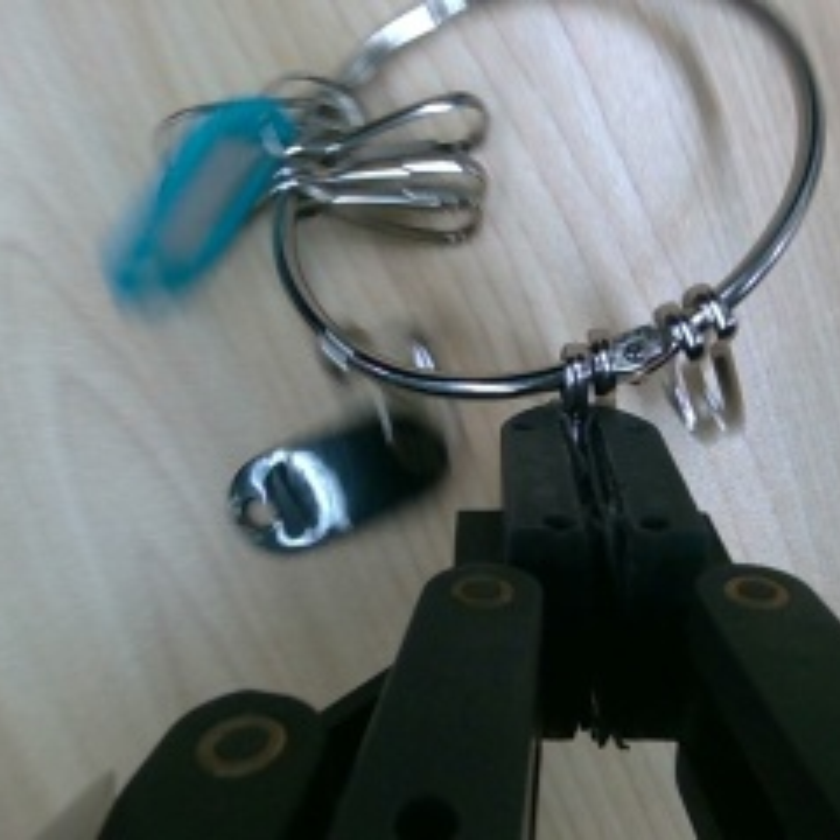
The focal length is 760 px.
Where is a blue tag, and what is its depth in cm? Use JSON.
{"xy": [180, 229], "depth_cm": 14.7}
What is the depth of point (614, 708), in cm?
8.1
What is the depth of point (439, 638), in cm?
6.5
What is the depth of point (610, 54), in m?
0.144
